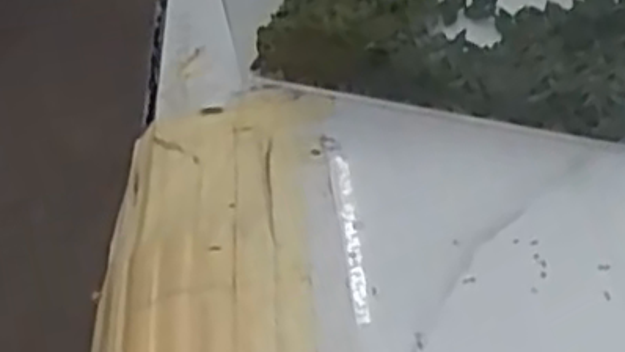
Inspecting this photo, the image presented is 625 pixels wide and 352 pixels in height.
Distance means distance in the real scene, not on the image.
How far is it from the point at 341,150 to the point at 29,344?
121.8 cm

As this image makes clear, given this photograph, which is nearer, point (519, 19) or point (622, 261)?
point (622, 261)

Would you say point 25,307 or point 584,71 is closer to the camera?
point 584,71

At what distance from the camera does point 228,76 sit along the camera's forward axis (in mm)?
415

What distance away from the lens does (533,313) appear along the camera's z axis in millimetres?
309

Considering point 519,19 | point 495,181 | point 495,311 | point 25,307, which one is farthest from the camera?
point 25,307

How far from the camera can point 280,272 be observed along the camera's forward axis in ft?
1.08

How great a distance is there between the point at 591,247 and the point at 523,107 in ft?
0.21

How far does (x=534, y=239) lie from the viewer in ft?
1.09

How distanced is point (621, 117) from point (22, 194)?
122.7 centimetres

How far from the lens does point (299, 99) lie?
40.4 cm

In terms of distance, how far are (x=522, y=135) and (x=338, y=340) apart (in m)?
0.12

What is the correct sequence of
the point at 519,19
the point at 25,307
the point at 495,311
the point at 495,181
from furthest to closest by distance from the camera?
the point at 25,307
the point at 519,19
the point at 495,181
the point at 495,311

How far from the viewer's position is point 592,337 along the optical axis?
29.8cm

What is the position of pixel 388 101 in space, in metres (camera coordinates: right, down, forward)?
(0.031, -0.031, 0.392)

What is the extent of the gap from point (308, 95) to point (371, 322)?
0.408 ft

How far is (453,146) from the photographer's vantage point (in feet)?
1.21

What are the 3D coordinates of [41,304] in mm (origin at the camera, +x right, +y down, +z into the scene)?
(-403, 190, 1480)

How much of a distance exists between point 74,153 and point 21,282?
0.21 meters

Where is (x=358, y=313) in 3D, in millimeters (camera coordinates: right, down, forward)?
(15, 45, 314)

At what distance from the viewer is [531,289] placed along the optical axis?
0.32 metres

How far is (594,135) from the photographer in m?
0.36

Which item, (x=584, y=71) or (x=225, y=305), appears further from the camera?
(x=584, y=71)
